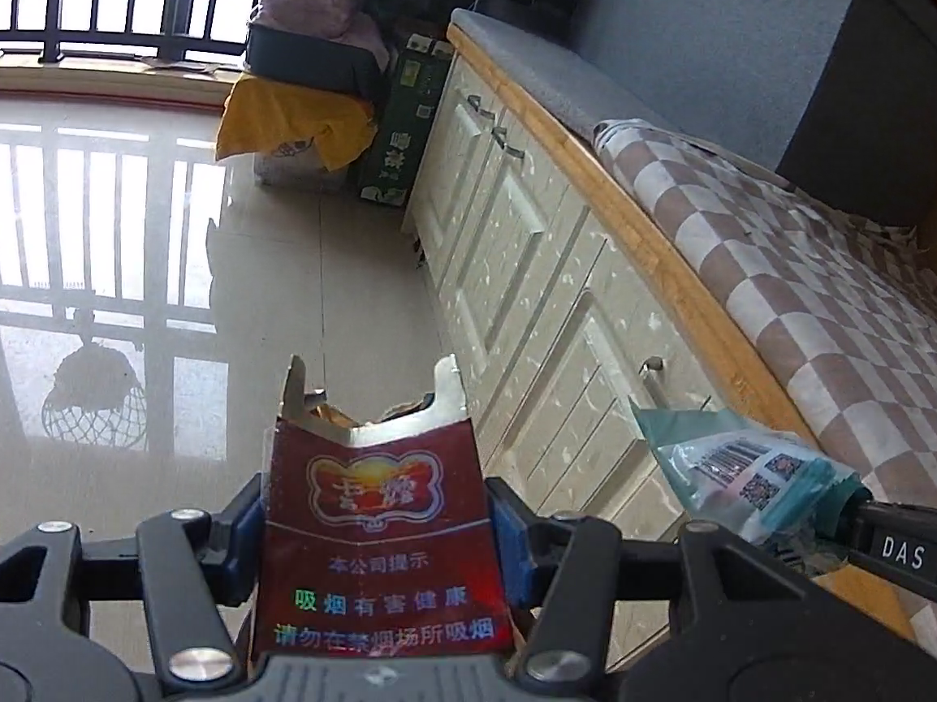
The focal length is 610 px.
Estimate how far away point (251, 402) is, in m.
0.915
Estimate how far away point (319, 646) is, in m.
0.105
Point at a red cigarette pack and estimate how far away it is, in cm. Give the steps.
Location: (377, 534)
Edge pixels: (266, 509), (487, 505)
Apparent size = sqrt((487 - 266)^2 + (509 - 505)^2) = 221 px
True size: about 4.7 cm
Depth = focal length * true size / apparent size = 610 * 4.7 / 221 = 13.0 cm
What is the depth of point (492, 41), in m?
0.889
